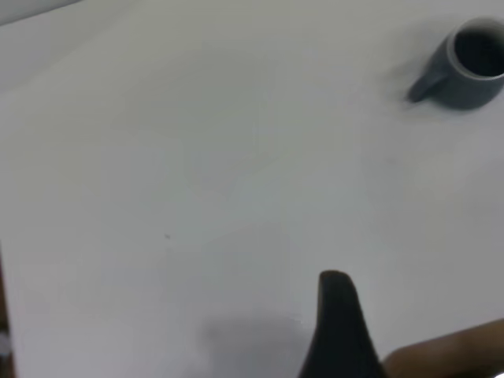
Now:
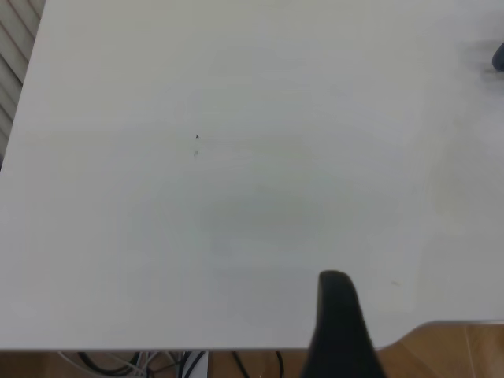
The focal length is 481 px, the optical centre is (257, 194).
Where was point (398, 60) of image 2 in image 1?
[320, 111]
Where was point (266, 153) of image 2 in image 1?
[230, 236]
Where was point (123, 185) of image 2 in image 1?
[118, 302]
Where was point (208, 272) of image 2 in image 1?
[213, 359]
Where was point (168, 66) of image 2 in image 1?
[119, 173]
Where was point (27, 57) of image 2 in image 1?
out of view
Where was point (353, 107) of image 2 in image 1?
[293, 171]
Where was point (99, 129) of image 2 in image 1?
[79, 254]
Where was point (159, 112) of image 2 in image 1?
[126, 222]
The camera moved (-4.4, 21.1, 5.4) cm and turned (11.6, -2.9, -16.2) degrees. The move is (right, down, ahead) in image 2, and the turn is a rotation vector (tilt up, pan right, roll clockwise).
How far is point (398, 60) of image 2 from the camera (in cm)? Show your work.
Match in image 1: (320, 111)
Lens distortion: small
Without the rotation = (320, 111) rotated by (-11.6, 2.9, 16.2) degrees = (351, 232)
Parallax in y = 232 - 60 = 172 px
Pixels from centre = 232 - 194 = 38 px
Depth = (focal length * move down - pixels from centre * move ahead) / parallax = (481 * 21.1 - 38 * 5.4) / 172 = (10149.1 - 205.2) / 172 = 9943.9 / 172 = 57.8 cm
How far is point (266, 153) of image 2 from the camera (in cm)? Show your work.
Match in image 1: (230, 236)
Lens distortion: small
Without the rotation = (230, 236) rotated by (-11.6, 2.9, 16.2) degrees = (229, 330)
Parallax in y = 330 - 153 = 177 px
Pixels from centre = 330 - 194 = 136 px
Depth = (focal length * move down - pixels from centre * move ahead) / parallax = (481 * 21.1 - 136 * 5.4) / 177 = (10149.1 - 734.4) / 177 = 9414.7 / 177 = 53.2 cm
